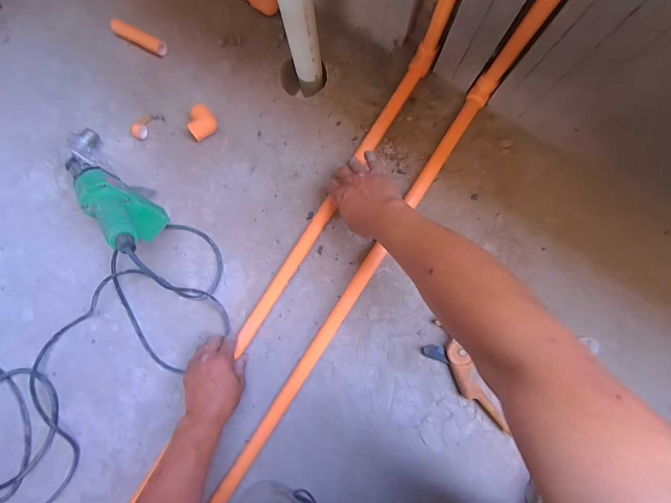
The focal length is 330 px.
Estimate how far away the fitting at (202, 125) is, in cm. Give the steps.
Opposite edges: (192, 106), (210, 135)
Physical size ≈ 6.3 cm
Size in pixels = √((210 - 192)² + (135 - 106)²) = 34 px
Depth = focal length × physical size / size in pixels = 330 × 6.3 / 34 = 61.1 cm
